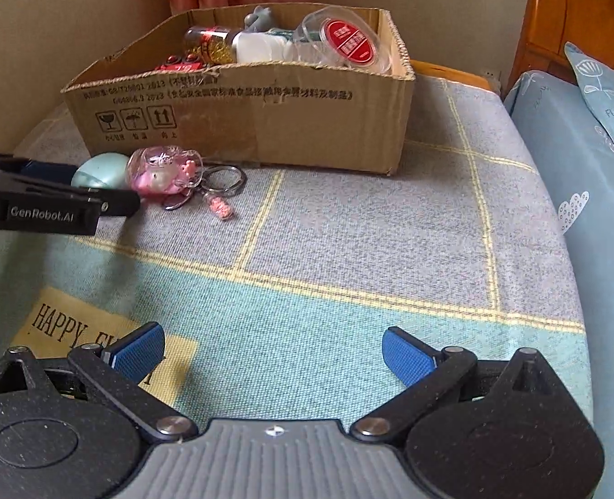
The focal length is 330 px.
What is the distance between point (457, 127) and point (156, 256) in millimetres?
280

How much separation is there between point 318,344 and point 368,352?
0.024 metres

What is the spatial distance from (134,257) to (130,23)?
505mm

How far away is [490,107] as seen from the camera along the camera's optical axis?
1.058 ft

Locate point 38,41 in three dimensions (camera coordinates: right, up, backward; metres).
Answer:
(-0.340, 0.277, -0.271)

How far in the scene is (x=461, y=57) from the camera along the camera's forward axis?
99.8cm

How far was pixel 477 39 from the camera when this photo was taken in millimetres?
925

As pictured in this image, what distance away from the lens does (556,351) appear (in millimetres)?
152

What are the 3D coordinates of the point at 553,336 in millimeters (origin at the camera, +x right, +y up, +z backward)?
(149, -51, -158)

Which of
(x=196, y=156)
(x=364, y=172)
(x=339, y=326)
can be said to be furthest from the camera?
(x=364, y=172)

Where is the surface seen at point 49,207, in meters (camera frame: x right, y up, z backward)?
(-0.115, 0.019, -0.119)

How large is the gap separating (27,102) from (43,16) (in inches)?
4.98

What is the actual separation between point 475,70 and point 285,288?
1265mm

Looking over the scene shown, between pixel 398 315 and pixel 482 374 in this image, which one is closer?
pixel 482 374

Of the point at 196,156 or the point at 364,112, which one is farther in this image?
the point at 196,156

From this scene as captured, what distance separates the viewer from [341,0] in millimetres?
935

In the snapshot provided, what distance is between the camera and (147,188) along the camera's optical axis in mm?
201

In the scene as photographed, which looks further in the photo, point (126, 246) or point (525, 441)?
point (126, 246)

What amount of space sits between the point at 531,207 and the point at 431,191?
90mm

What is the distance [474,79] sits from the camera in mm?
370

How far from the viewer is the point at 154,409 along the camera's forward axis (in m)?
0.059

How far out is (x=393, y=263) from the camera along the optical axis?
0.189 m

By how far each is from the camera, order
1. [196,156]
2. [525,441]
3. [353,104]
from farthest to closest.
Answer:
1. [196,156]
2. [353,104]
3. [525,441]
